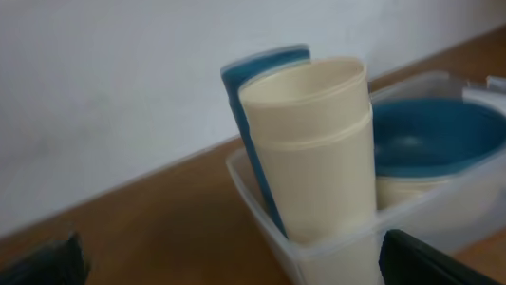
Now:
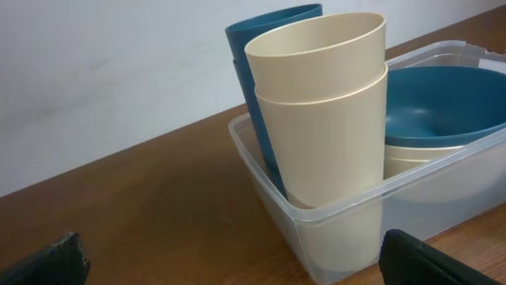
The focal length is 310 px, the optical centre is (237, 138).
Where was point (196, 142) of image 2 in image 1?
[195, 177]
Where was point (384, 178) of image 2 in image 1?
[378, 212]
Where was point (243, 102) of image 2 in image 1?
[239, 136]
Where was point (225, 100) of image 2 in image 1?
[221, 131]
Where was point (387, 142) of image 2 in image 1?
[381, 175]
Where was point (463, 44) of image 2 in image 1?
[447, 75]
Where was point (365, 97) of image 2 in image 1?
[353, 139]
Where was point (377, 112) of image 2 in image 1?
[365, 153]
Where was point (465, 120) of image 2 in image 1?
[454, 148]
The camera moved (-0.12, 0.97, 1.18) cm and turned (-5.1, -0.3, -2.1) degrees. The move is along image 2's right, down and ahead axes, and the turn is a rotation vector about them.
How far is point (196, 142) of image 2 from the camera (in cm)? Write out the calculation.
Same point in image 1: (195, 177)
Lens distortion: small
Corrected for the turn = (195, 177) rotated by (5.1, 0.3, 2.1) degrees = (196, 148)
Shift in y = 148 − 142 = 6 px, too small to triangulate
Estimated depth ≈ 56.4 cm
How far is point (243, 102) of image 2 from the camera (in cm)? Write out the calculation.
Same point in image 1: (239, 136)
Lens distortion: small
Corrected for the turn = (239, 136) rotated by (5.1, 0.3, 2.1) degrees = (241, 108)
Shift in y = 108 − 102 = 6 px, too small to triangulate
Estimated depth ≈ 66.7 cm
